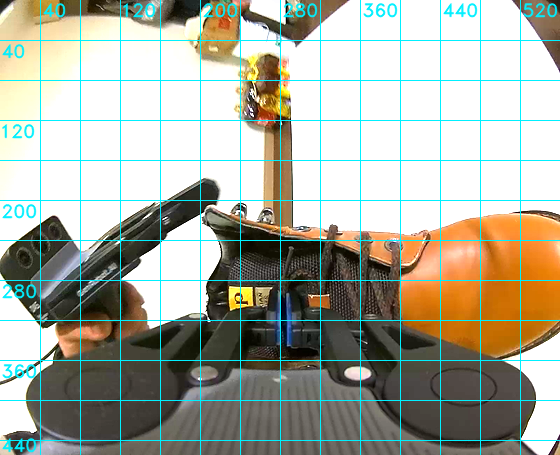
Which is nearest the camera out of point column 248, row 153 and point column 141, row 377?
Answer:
Point column 141, row 377 is in front.
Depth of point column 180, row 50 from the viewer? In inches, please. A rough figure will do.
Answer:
58 inches, roughly.
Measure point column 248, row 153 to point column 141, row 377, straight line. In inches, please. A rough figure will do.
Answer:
It comes to 71 inches.
